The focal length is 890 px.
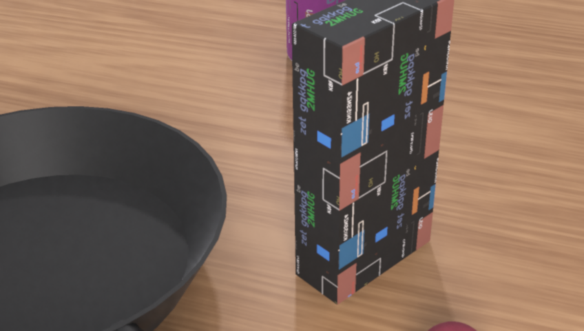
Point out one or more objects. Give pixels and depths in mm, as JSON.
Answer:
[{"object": "box", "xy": [366, 136], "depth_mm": 477}]

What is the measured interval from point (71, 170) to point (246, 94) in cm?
16.5

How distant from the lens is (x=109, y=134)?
0.631 metres

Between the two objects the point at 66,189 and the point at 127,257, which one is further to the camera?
the point at 66,189

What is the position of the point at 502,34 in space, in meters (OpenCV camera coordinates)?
(0.192, -0.119, 0.810)

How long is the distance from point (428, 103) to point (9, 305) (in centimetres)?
27.5

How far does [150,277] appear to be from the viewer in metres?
0.549

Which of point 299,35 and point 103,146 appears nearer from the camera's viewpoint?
point 299,35

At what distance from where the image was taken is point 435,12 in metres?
0.472

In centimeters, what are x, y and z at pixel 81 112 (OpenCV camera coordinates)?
(-15.0, -3.8, 63.3)

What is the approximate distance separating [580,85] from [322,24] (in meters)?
0.363

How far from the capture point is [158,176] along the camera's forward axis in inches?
24.23

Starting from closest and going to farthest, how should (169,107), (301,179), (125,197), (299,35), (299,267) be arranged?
1. (299,35)
2. (301,179)
3. (299,267)
4. (125,197)
5. (169,107)

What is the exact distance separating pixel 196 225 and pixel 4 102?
0.822 ft

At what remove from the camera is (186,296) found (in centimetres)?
54.1

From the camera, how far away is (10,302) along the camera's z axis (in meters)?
0.533

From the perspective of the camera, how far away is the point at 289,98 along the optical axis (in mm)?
726

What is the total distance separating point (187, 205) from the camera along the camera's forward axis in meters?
0.590
